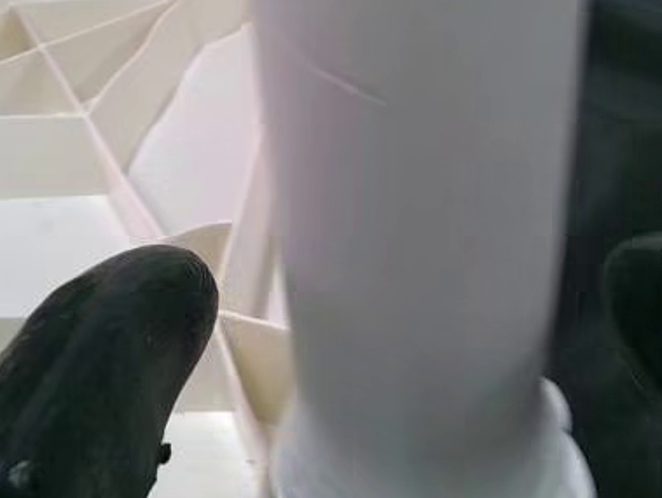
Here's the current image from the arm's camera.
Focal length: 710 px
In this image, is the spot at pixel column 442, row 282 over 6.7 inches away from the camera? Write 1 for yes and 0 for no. 0
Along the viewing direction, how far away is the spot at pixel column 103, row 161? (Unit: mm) Depth: 260 millimeters.
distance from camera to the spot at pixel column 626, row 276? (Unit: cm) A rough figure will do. It's roughly 9 centimeters from the lens.
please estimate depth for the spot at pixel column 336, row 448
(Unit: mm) About 93 millimeters.
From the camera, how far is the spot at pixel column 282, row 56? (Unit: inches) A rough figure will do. Somewhere near 3 inches.
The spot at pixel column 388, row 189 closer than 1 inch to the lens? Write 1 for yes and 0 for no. 0
